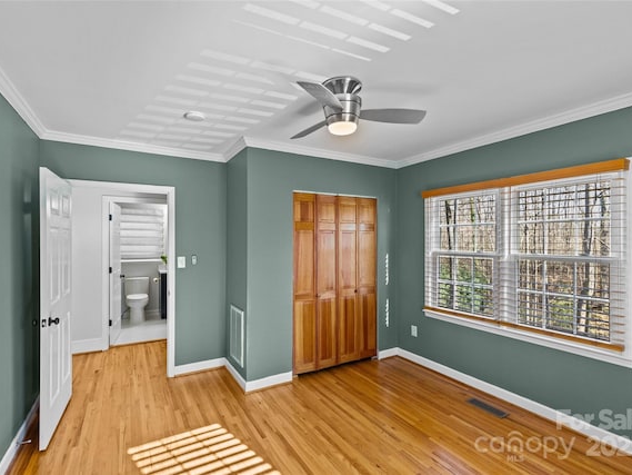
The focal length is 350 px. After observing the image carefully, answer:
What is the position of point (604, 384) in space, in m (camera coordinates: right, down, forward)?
(2.16, 1.10, 2.61)

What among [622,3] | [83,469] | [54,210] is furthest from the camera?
[54,210]

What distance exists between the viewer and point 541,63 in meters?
2.04

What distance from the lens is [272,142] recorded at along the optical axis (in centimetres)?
359

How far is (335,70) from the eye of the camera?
6.81 ft

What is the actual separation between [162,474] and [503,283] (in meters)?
3.17

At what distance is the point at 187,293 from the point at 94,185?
4.78 ft

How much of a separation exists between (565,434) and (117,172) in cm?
465

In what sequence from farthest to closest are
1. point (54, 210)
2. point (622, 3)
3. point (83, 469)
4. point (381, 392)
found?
1. point (381, 392)
2. point (54, 210)
3. point (83, 469)
4. point (622, 3)

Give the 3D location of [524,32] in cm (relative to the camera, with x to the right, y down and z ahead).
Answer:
(103, -101, 173)

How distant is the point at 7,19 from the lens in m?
1.61

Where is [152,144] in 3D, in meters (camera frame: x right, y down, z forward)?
(-1.72, -0.98, 3.66)

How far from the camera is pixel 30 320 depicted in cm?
289

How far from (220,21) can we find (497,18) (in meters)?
1.28

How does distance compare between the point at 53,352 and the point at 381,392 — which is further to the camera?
the point at 381,392

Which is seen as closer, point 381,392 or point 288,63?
point 288,63

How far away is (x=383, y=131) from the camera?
127 inches

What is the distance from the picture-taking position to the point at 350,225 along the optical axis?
4.17 metres

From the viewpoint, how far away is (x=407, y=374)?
153 inches

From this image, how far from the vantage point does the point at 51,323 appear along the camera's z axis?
2606 millimetres

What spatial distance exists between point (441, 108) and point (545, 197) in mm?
1226

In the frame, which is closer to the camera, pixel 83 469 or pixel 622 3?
pixel 622 3

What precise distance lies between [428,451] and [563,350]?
139 centimetres
